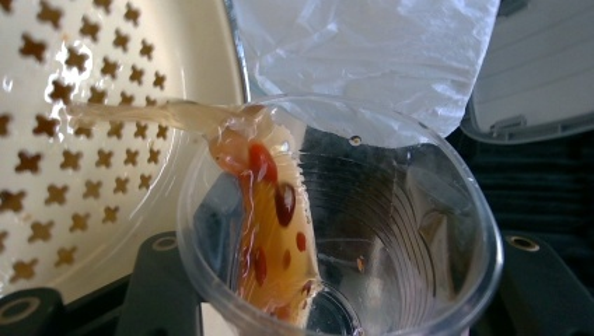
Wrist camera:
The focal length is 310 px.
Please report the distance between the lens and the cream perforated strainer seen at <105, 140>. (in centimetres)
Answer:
Approximately 10.8 cm
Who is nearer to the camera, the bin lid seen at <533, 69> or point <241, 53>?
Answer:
Point <241, 53>
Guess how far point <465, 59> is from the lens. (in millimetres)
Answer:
Approximately 204 mm
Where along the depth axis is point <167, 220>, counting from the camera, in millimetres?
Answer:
Approximately 130 mm
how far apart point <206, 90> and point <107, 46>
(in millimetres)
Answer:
Approximately 42 mm
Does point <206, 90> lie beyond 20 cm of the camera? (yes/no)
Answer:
No
